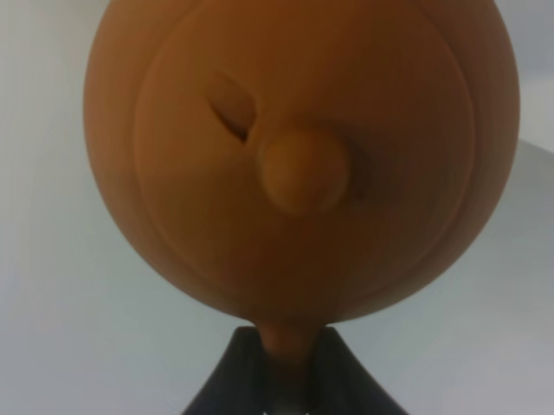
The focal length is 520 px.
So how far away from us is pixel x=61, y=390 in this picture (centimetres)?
approximately 28.0 centimeters
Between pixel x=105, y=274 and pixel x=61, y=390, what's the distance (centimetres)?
approximately 7.8 centimeters
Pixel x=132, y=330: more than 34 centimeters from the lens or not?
no
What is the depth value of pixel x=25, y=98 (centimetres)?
approximately 21.1 centimeters
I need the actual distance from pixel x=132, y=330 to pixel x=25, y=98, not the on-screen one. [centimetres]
approximately 12.3 centimeters
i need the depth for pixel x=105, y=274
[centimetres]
approximately 25.1 centimeters
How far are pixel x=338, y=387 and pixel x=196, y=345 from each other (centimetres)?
approximately 19.3 centimeters
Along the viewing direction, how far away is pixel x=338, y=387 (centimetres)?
approximately 9.2 centimeters
